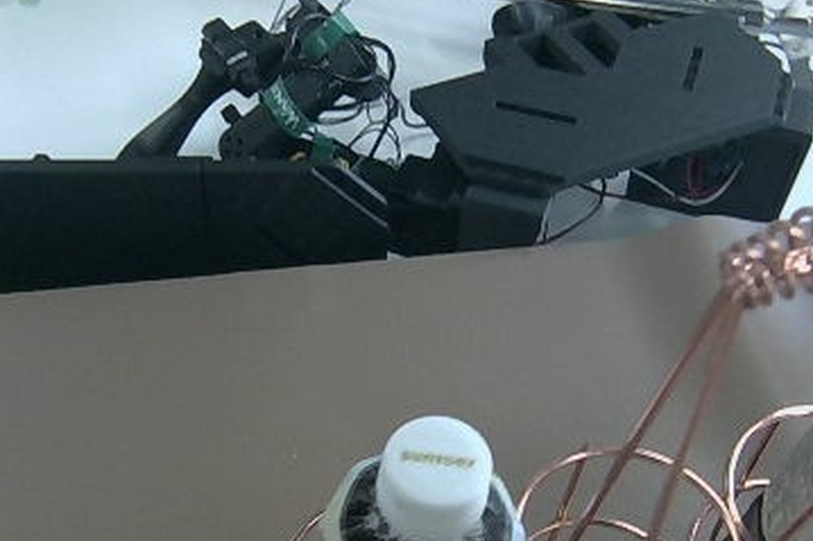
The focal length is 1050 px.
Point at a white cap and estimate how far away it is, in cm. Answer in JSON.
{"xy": [435, 474], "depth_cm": 27.8}
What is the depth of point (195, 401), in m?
0.546
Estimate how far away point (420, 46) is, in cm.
87.9
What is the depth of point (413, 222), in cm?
66.7
